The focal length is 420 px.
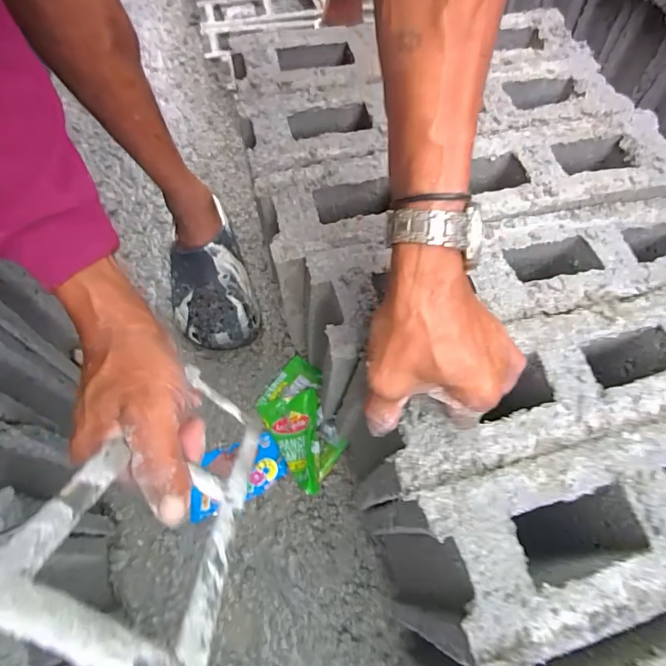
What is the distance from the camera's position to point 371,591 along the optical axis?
18.22 inches

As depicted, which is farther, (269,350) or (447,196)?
(269,350)

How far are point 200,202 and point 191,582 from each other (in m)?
0.457

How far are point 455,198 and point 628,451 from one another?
0.207m

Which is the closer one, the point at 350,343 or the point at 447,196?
the point at 447,196

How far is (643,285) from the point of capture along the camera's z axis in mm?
355

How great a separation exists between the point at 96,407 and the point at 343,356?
16.1cm

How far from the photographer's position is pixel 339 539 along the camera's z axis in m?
0.480

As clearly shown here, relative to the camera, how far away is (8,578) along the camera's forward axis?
140 millimetres

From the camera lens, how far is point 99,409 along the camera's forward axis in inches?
9.10

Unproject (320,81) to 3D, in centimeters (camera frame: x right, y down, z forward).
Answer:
(-1.3, -25.7, 42.9)

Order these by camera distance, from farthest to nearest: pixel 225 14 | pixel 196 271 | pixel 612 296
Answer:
pixel 225 14, pixel 196 271, pixel 612 296

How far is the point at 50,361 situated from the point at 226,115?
548 millimetres

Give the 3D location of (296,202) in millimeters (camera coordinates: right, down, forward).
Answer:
(-32, -114, 368)

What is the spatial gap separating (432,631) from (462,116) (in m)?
0.321

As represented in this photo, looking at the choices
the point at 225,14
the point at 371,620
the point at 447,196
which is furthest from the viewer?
the point at 225,14

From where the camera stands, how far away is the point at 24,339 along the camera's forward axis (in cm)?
43.3

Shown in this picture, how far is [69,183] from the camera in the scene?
0.253 metres

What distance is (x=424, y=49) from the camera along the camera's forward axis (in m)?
0.206

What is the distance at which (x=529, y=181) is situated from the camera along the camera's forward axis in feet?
1.257

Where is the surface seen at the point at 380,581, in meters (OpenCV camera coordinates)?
(0.053, 0.276, 0.467)

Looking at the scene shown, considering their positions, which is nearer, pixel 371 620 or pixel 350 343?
pixel 350 343

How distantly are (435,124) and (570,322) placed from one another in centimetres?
20.0
